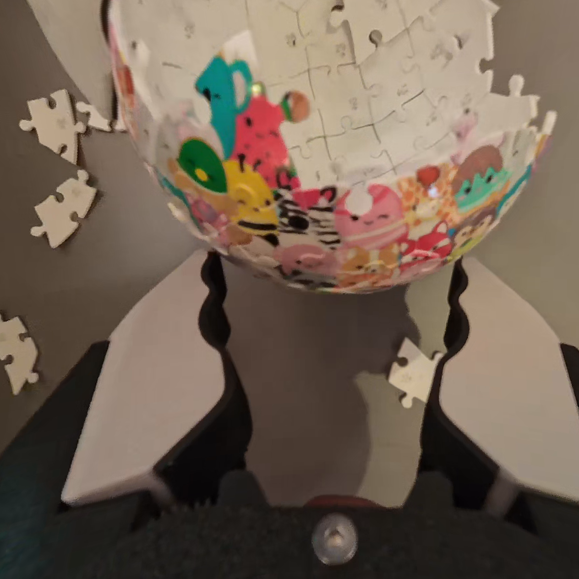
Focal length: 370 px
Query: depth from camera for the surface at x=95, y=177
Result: Estimated at 22.0cm.
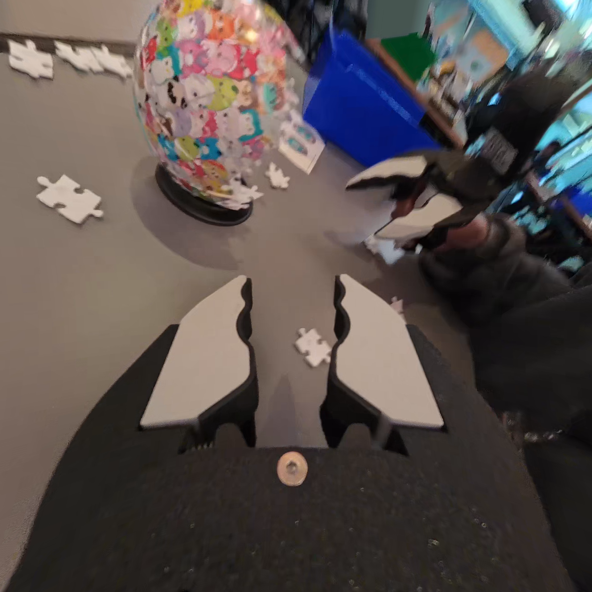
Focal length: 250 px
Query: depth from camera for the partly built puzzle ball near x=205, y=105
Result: Estimated at 13.9cm.
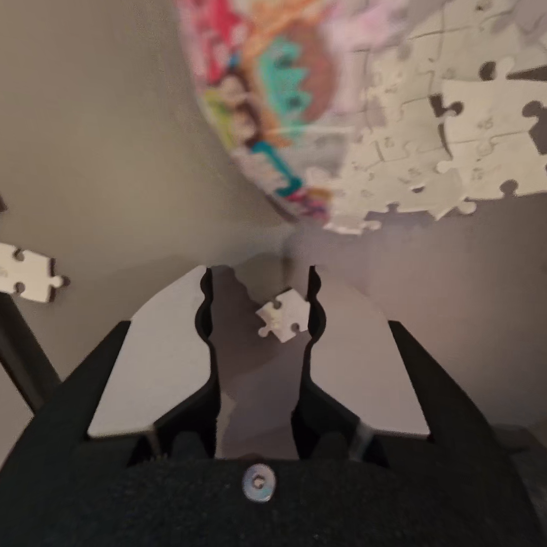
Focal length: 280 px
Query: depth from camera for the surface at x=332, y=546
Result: Estimated at 4.0cm.
